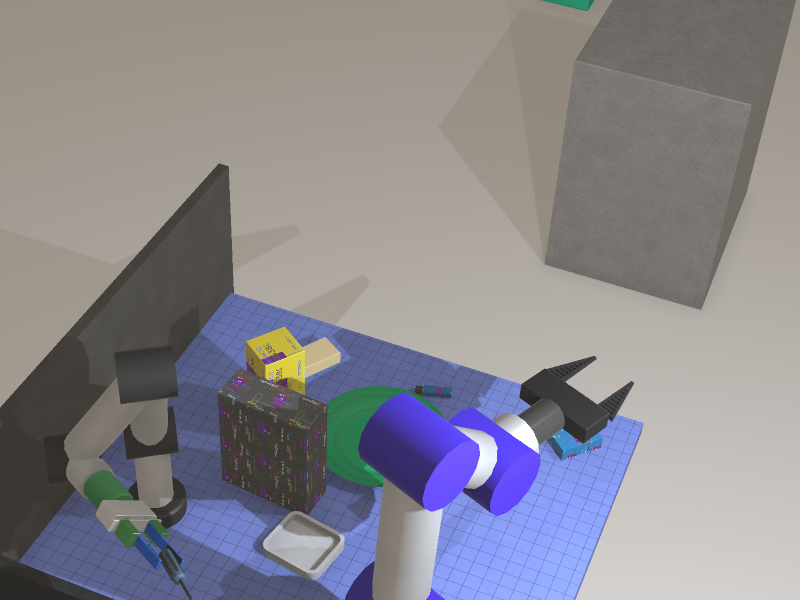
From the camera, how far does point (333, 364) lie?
8.544ft

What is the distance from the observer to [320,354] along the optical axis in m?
2.589

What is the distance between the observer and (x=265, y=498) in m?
2.355

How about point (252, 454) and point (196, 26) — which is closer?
point (252, 454)

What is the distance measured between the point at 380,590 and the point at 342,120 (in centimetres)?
274.3

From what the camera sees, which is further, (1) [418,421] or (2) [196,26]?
(2) [196,26]

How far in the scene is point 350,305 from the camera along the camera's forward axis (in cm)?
386.4

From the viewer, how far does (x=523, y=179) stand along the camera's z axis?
4338 mm

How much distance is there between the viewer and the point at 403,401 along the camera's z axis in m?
1.837

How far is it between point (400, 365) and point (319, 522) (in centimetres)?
41.4

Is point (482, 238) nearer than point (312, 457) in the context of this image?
No

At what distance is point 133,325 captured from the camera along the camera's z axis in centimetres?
238.2

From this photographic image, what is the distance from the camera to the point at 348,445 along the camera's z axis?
8.045ft

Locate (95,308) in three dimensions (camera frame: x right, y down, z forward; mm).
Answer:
(-485, 14, 2258)

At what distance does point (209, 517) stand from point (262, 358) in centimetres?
27.4

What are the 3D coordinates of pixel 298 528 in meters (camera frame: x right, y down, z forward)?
(-0.165, 0.372, 2.310)

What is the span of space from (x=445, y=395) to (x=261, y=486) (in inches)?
15.62
